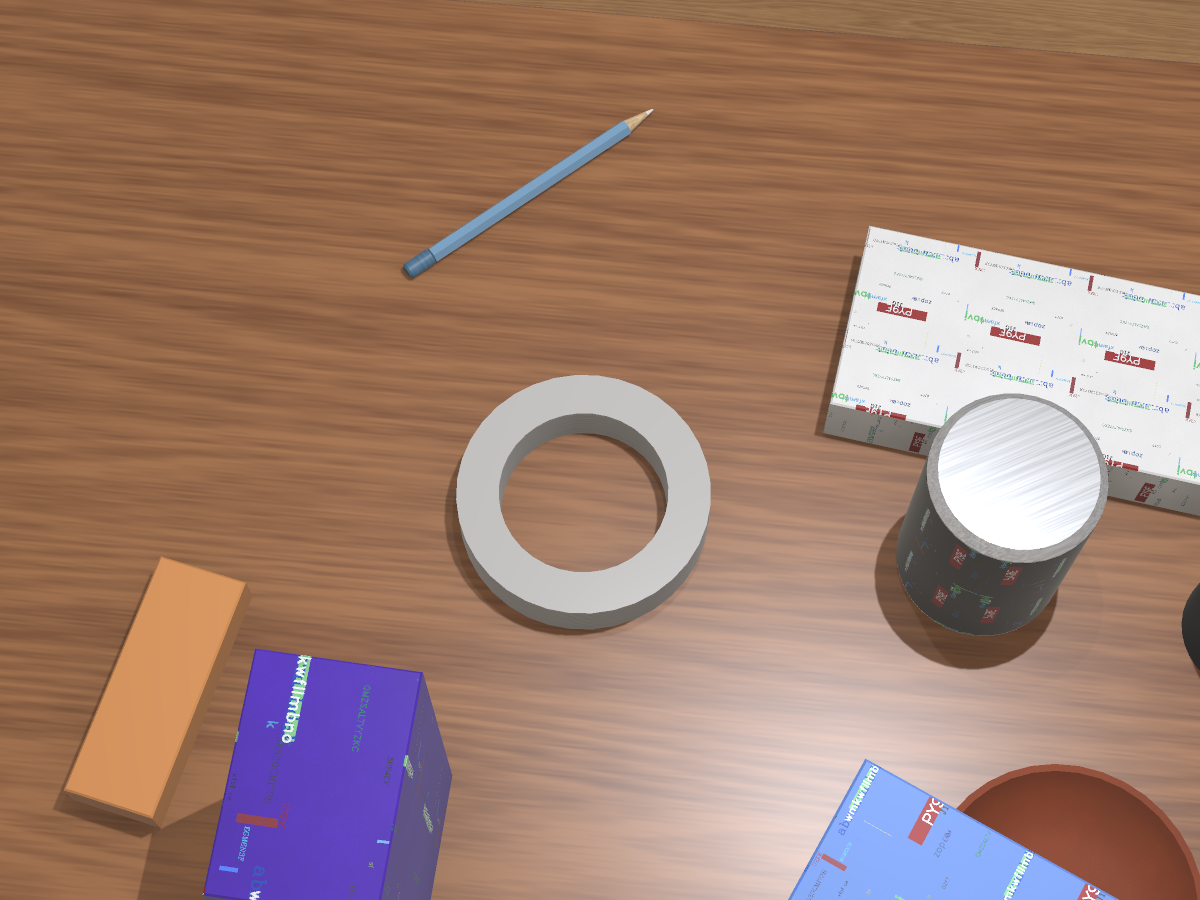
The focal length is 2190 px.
Prompt: Can you tell how far the can at x=1000, y=513 is from the camera?
(A) 884 millimetres
(B) 483 millimetres
Response: A

Prompt: Which is farther away in this picture, the spot at x=1072, y=541 or the spot at x=339, y=408?
(A) the spot at x=339, y=408
(B) the spot at x=1072, y=541
Response: A

Prompt: What depth would a depth sensor at the camera report for the block at x=159, y=692?
(A) 1955 millimetres
(B) 949 millimetres
Response: B

Prompt: In three-dimensional space, how far apart are the can at x=1000, y=513 and the block at x=159, y=692?
(A) 787 millimetres
(B) 538 millimetres
(C) 251 millimetres
(D) 367 millimetres
Response: D

